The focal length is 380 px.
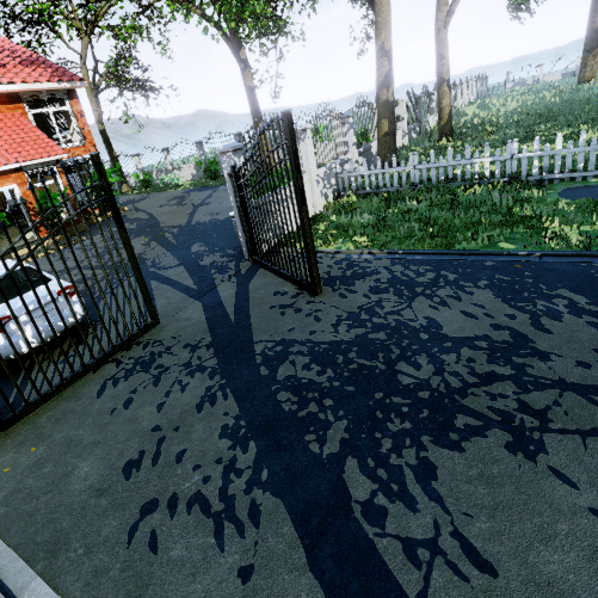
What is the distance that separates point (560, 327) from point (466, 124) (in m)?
20.9

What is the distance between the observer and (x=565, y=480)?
3.09 metres

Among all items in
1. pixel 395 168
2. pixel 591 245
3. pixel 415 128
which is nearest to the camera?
pixel 591 245

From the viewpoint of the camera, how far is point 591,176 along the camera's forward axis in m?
9.33

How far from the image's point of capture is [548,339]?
15.0 ft

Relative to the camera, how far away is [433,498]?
312 cm

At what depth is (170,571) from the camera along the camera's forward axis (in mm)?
2929

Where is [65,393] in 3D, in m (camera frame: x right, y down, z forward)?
(-3.27, 1.30, 5.23)

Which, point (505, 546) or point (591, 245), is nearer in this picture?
point (505, 546)

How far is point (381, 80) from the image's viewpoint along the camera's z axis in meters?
12.5

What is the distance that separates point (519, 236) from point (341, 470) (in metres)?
5.96

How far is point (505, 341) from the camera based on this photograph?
4.64 metres

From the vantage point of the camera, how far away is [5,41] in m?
18.0

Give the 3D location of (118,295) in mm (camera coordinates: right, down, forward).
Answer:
(-4031, -96, 8290)

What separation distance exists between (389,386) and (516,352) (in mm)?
1471

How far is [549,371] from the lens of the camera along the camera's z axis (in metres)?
4.10

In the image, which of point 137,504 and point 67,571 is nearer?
point 67,571

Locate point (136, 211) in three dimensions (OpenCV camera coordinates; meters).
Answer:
(-8.23, -4.43, 18.58)

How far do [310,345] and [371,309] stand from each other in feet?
3.93

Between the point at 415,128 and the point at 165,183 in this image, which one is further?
the point at 165,183

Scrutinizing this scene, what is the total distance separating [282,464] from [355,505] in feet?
2.47

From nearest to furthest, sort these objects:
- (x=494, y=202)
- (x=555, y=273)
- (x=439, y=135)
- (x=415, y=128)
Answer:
1. (x=555, y=273)
2. (x=494, y=202)
3. (x=439, y=135)
4. (x=415, y=128)

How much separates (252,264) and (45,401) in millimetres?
4756
